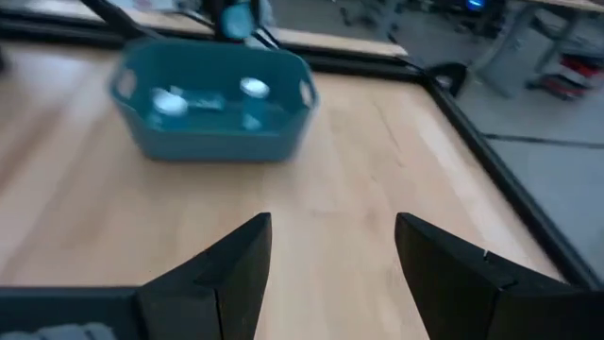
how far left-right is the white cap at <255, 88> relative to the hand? left 6.6 cm
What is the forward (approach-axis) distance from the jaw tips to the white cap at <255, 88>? 26.7 cm
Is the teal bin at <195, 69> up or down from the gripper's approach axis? up
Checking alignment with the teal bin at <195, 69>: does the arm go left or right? left
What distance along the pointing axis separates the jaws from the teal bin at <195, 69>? 31.2 cm
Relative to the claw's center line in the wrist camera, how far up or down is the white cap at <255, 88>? up 2.2 cm
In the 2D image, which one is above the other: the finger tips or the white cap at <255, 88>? the white cap at <255, 88>
